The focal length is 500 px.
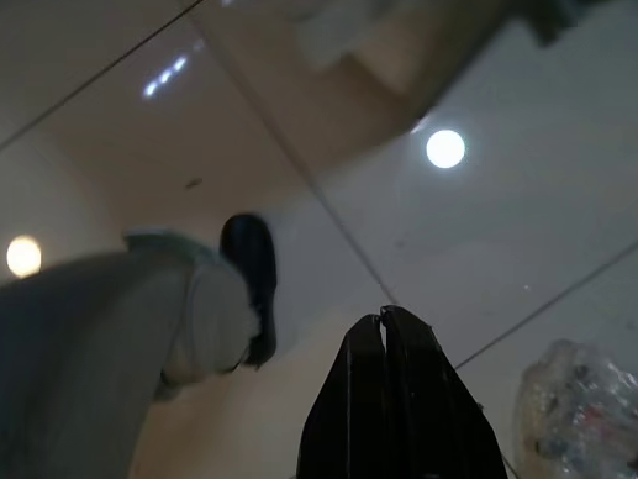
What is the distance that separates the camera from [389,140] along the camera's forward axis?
2.031 ft

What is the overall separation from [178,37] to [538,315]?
578 mm

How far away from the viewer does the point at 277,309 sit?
0.65 metres

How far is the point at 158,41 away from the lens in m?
0.63

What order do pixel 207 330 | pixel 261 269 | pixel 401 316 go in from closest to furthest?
pixel 401 316
pixel 207 330
pixel 261 269

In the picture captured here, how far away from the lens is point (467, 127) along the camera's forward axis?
2.039 feet

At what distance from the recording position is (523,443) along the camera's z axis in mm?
636

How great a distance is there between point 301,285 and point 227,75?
0.916ft

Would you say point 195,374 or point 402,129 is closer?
point 195,374

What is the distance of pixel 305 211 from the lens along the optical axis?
63.3 centimetres

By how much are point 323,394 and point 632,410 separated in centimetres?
68.5

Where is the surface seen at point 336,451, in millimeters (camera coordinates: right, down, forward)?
(2, 30, 70)

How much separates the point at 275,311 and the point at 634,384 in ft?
1.54

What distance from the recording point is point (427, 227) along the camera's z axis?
2.058 feet

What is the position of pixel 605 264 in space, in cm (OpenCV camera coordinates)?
(36.9, 3.2, 62.4)

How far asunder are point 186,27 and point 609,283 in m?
0.63

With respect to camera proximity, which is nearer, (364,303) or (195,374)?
(195,374)

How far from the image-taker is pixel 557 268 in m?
0.63

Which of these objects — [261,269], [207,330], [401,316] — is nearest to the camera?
[401,316]

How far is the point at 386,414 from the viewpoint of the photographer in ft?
0.25

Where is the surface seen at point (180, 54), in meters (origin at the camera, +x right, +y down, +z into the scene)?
(-0.173, -0.231, 0.629)
